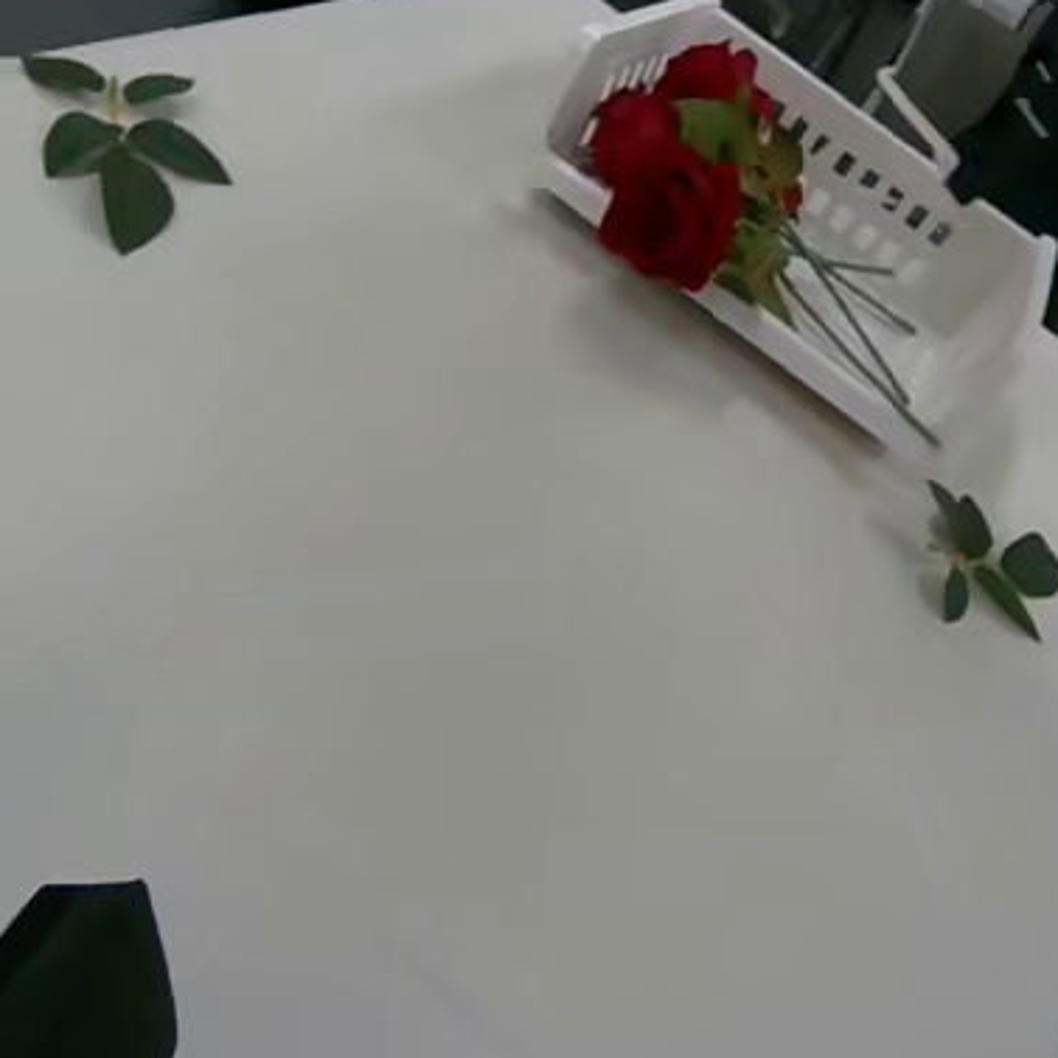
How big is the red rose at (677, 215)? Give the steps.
Actual size: about 8.4 cm
Opposite edges: (613, 183), (731, 242)
Size in pixels = sqrt((731 - 613)^2 + (242 - 183)^2) = 132 px
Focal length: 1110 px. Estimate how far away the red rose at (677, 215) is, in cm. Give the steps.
Depth = focal length * actual size / size in pixels = 1110 * 8.4 / 132 = 70.6 cm
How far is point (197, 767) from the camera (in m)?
0.38
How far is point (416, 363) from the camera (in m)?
0.59
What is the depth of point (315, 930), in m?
0.36
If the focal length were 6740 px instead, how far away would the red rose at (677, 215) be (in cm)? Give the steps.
Depth = focal length * actual size / size in pixels = 6740 * 8.4 / 132 = 428.9 cm
